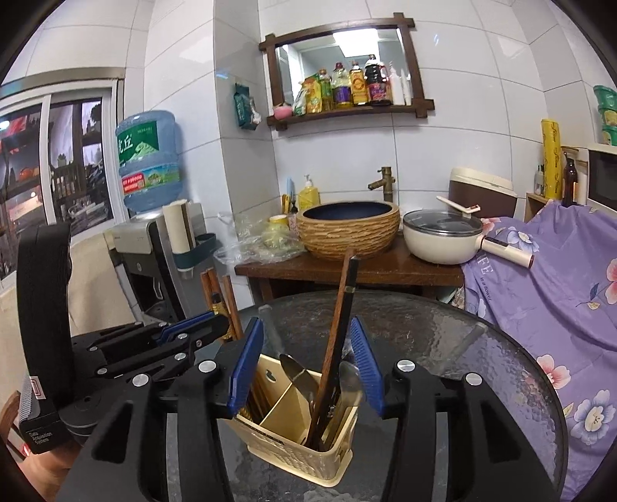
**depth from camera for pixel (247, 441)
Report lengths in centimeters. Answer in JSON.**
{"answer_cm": 21.2}

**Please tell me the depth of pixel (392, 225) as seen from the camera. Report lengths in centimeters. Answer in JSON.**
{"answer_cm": 73.6}

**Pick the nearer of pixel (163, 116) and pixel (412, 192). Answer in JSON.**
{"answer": "pixel (163, 116)"}

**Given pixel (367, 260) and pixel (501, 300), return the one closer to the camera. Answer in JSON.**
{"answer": "pixel (501, 300)"}

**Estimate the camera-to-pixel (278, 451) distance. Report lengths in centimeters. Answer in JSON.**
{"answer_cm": 16.2}

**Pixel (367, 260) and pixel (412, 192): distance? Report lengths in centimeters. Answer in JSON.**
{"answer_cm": 46.2}

